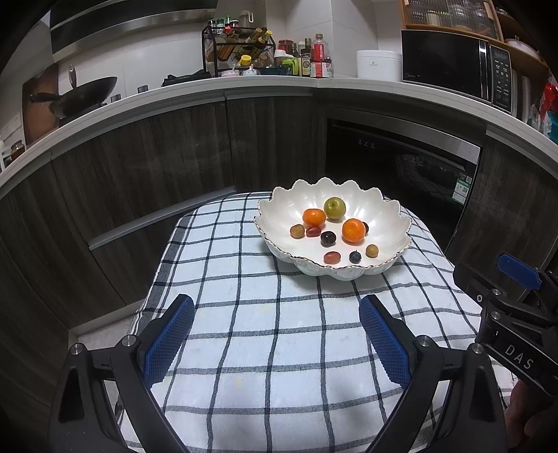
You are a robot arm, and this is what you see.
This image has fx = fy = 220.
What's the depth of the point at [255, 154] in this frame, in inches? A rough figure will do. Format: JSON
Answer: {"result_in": 29}
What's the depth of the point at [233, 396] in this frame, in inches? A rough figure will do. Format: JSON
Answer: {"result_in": 7}
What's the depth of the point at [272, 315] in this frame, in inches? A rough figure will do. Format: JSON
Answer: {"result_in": 11}
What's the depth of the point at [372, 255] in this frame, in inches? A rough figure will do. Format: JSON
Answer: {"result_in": 14}
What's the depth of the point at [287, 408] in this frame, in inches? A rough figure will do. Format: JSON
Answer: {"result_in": 7}
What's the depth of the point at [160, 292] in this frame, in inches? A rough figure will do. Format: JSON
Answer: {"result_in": 12}
